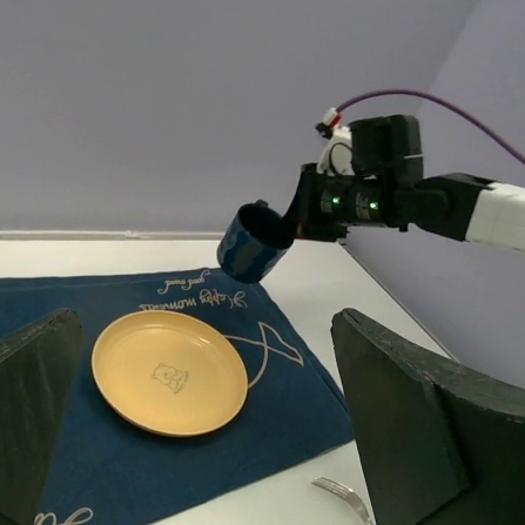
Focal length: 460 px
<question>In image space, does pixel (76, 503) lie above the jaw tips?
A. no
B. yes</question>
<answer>A. no</answer>
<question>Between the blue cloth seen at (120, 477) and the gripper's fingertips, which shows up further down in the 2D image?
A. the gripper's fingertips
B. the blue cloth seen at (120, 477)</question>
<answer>B. the blue cloth seen at (120, 477)</answer>
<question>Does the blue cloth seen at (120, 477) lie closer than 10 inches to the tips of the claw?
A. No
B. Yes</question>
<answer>A. No</answer>
